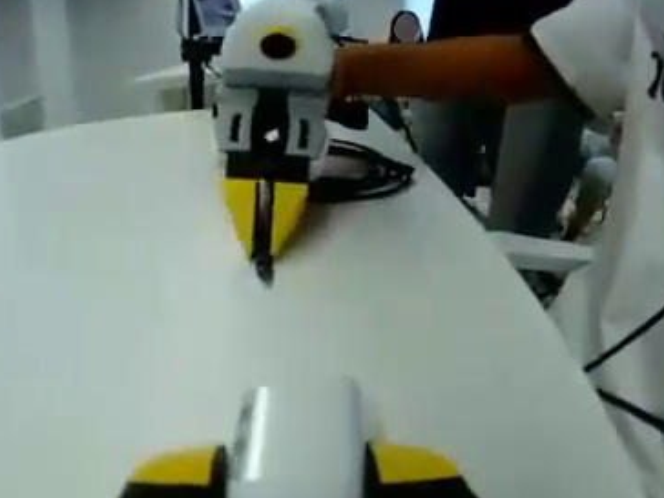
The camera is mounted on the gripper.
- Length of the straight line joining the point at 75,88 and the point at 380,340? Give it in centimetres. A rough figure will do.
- ~516 centimetres
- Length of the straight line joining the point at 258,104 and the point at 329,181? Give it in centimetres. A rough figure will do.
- ~9 centimetres
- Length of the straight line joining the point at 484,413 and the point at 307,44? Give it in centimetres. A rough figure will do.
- ~24 centimetres
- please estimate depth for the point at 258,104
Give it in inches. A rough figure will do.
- About 10 inches.
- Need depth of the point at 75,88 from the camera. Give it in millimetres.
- It's about 3697 millimetres away.
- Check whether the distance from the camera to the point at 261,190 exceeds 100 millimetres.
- Yep.
